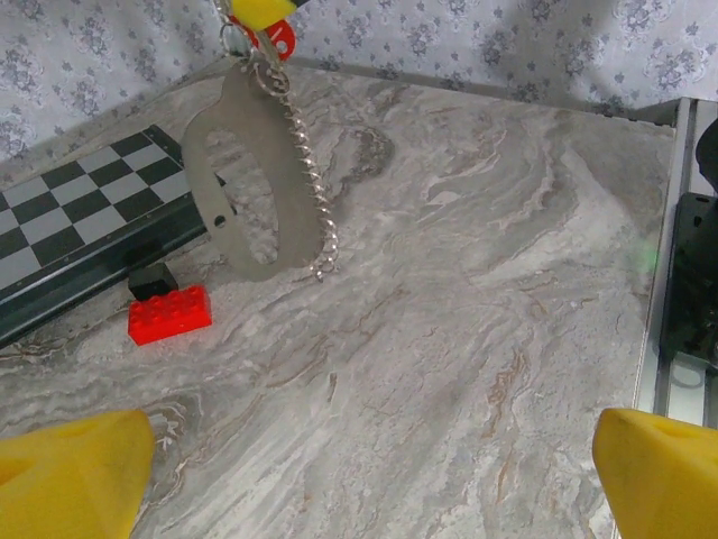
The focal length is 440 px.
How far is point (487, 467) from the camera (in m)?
0.281
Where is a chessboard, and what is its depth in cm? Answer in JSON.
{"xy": [98, 218], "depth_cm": 42.2}
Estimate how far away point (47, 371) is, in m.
0.357
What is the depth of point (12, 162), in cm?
57.0
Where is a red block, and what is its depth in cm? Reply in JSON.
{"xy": [183, 311], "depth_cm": 36.3}
